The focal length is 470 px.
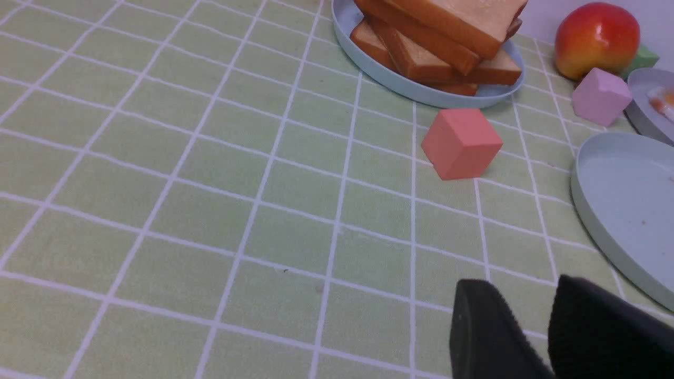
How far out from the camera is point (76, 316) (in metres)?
0.20

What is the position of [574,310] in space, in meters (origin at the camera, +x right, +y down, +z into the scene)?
(0.051, 0.025, 0.105)

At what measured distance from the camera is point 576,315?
0.342 ft

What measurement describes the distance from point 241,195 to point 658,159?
0.37 m

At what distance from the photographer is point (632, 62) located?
46.6 centimetres

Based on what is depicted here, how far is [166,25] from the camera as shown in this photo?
35.4 cm

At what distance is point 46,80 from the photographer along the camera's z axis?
0.28m

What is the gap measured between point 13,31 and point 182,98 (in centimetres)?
11.6

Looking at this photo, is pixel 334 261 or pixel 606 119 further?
pixel 606 119

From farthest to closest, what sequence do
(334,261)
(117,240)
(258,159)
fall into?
(258,159) → (334,261) → (117,240)

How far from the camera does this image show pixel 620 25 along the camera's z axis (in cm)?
44.4

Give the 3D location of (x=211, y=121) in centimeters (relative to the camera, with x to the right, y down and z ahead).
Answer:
(-8.1, -4.6, 30.0)

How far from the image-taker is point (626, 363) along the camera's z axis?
0.09 m

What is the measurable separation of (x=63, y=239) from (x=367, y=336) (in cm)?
14.9

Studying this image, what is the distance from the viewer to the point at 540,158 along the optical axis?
0.38 meters

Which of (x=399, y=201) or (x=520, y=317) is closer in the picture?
(x=520, y=317)

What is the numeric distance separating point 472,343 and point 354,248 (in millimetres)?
174

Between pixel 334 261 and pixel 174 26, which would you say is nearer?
pixel 334 261

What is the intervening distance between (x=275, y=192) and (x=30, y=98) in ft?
0.49

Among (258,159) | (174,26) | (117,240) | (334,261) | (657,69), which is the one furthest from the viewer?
(657,69)

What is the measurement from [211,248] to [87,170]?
0.08 m

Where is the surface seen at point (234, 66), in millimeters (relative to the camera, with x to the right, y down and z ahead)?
(-77, -94, 346)

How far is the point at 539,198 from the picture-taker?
34.5 cm
